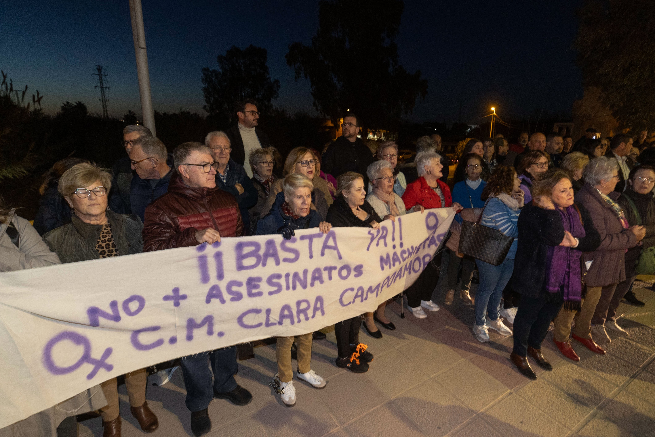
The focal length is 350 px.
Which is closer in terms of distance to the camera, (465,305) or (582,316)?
(582,316)

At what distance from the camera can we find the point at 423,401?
2.82 metres

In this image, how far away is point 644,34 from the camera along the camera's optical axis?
34.2 ft

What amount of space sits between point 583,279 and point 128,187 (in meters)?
4.38

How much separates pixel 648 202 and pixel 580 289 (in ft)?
4.75

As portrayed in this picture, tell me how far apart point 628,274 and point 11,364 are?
520 cm

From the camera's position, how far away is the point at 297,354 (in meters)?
3.01

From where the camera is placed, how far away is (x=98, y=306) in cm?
215

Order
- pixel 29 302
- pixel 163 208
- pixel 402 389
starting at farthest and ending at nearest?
pixel 402 389
pixel 163 208
pixel 29 302

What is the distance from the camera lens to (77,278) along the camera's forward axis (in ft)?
6.78

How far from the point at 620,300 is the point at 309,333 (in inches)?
138

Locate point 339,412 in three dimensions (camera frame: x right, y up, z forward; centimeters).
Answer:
(10, -150, 275)

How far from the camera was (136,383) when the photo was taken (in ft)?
8.77

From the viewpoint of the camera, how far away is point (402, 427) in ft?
8.48

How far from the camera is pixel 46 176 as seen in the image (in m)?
2.99

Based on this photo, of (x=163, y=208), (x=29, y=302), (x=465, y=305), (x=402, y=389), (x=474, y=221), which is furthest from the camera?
(x=465, y=305)

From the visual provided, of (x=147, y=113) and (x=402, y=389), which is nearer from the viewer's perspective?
(x=402, y=389)

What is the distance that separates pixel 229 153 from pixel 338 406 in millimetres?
2542

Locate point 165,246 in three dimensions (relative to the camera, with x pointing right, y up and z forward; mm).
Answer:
(-1052, -180, 2382)

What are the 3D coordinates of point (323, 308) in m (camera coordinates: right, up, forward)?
(-0.02, -0.73, 2.89)

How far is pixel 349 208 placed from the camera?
119 inches

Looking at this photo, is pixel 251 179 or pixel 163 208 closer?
pixel 163 208

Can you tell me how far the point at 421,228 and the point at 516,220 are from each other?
36.0 inches
